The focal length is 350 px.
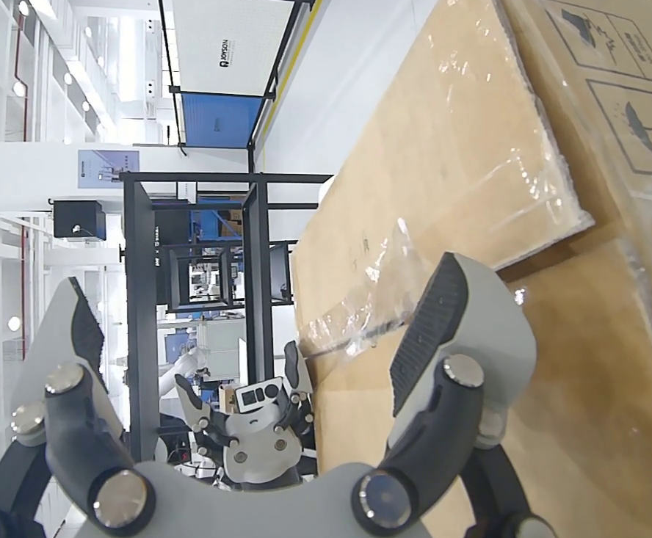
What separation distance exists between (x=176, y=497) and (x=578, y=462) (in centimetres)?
11.0

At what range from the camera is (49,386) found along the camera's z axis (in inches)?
2.75

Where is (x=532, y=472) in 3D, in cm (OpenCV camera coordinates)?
(6.5, 6.5, 12.4)

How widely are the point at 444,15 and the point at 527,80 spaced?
0.051 meters

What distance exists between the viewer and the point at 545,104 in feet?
0.353

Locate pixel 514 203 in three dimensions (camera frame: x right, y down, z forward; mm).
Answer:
(59, -20, 119)

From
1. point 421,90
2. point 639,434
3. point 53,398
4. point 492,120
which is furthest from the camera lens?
point 421,90

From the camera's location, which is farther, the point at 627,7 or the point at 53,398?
the point at 627,7

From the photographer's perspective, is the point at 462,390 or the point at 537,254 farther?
the point at 537,254

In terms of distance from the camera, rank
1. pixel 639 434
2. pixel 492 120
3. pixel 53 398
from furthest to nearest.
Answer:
pixel 492 120 → pixel 639 434 → pixel 53 398

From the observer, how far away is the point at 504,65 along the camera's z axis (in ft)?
0.375

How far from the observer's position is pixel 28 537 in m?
0.060

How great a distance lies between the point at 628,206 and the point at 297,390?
0.296 m

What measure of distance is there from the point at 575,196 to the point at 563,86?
0.032 m

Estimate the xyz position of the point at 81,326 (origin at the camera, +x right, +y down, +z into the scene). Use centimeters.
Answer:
(-6.7, 1.7, 8.9)

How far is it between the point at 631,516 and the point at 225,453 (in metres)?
0.299

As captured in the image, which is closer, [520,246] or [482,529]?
[482,529]

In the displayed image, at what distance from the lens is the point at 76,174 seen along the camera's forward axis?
3.030 meters

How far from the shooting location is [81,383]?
2.79 inches

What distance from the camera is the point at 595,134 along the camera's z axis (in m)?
0.099

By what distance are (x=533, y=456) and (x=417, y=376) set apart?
0.221ft

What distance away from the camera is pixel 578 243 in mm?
107

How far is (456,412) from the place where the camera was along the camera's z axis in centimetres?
7.5
